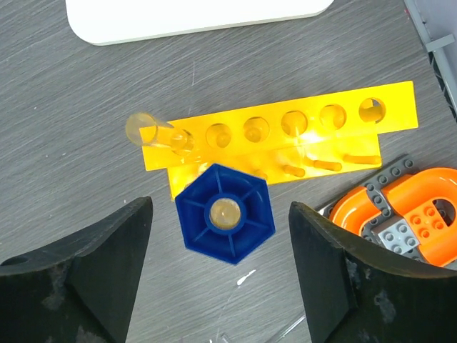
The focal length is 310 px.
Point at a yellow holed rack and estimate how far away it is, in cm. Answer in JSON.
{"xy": [303, 138], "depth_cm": 25.7}
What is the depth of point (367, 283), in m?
0.069
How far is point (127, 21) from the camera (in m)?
0.339
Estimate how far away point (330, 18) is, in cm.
33.8
